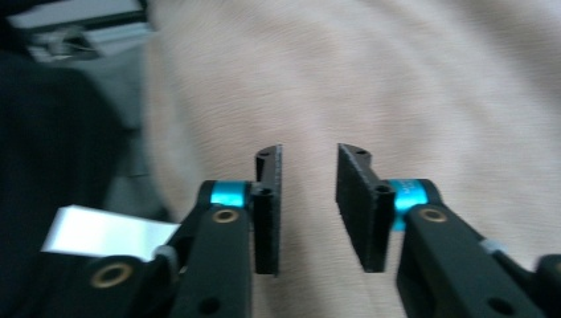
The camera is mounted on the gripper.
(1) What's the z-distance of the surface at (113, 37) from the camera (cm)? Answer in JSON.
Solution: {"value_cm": 121.7}
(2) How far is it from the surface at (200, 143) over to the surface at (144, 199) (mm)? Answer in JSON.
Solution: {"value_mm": 75}
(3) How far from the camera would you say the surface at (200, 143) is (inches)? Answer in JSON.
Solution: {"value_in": 7.6}
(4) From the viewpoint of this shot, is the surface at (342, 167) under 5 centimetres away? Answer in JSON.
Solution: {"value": false}
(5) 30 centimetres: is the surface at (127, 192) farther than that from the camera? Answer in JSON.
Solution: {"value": false}
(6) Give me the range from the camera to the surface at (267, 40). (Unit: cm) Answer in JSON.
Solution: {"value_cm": 24.1}
